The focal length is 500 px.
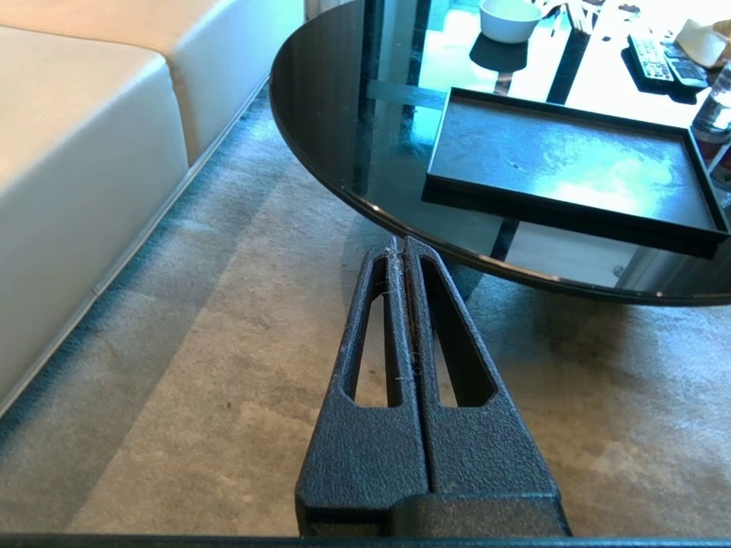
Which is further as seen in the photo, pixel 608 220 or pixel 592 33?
pixel 592 33

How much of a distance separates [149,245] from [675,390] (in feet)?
3.777

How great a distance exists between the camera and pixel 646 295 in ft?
1.747

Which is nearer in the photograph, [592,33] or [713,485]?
[713,485]

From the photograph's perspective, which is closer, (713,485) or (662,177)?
(662,177)

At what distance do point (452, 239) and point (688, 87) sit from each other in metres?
0.614

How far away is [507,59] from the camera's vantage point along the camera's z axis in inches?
36.40

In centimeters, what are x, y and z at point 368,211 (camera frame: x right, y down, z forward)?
(0.2, -7.3, 59.9)

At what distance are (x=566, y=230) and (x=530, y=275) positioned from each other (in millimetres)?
96

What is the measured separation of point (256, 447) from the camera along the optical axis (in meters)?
0.835

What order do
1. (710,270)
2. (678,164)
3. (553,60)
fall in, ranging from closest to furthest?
(710,270)
(678,164)
(553,60)

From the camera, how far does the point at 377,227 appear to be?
4.008 ft

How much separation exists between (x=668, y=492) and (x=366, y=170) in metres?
0.726

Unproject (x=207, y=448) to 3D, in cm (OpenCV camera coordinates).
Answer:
(-26.6, 29.4, 82.8)

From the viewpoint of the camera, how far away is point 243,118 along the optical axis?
5.065 ft

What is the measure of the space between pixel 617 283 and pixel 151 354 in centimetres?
81.0

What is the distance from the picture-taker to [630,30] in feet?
3.482

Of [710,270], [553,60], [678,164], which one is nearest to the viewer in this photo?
[710,270]

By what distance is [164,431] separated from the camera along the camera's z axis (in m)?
0.841

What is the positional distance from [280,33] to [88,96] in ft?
2.892

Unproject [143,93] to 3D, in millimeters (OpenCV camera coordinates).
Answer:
(-392, -317, 878)

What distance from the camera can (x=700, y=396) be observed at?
956mm

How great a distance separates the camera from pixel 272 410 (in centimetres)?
88.4
